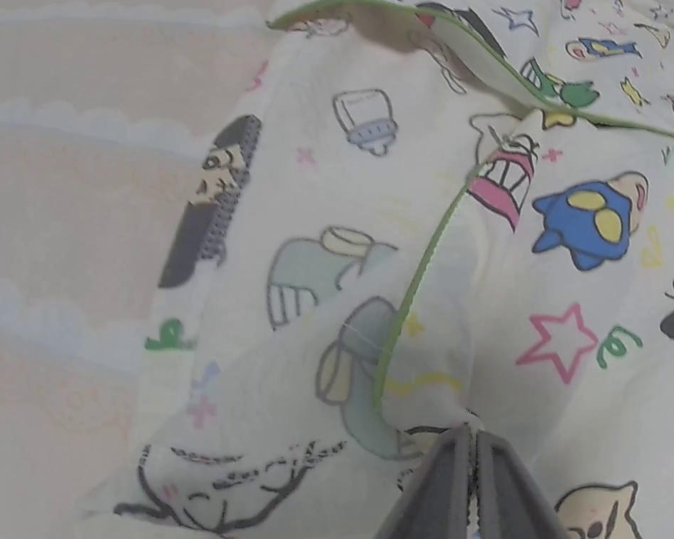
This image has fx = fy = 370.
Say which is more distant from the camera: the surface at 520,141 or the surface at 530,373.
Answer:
the surface at 520,141
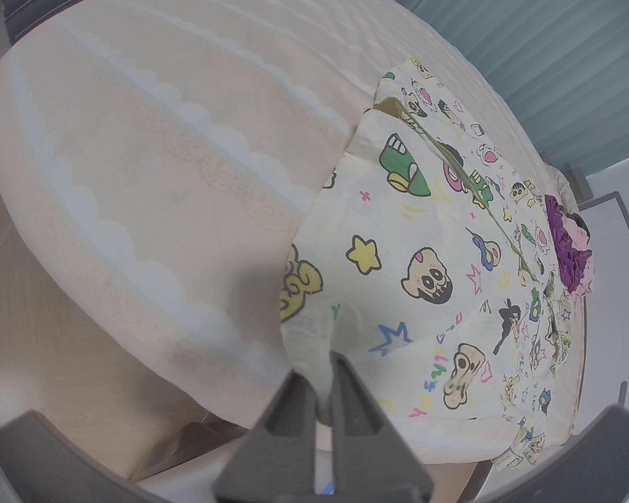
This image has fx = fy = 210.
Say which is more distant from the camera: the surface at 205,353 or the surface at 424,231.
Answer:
the surface at 424,231
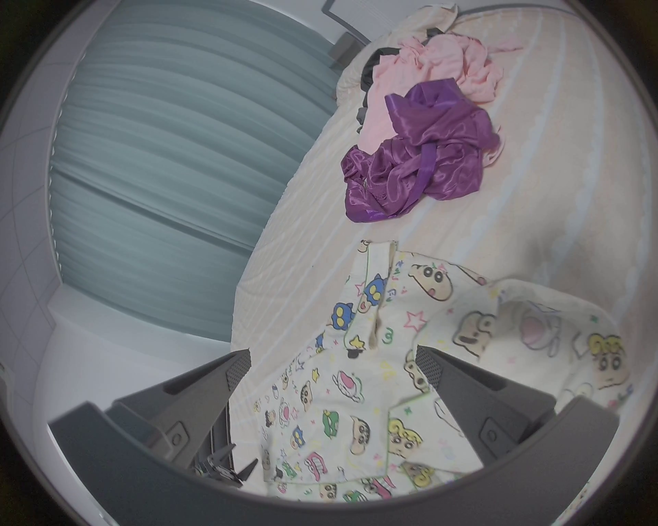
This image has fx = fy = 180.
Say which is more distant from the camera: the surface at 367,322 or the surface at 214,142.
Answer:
the surface at 214,142
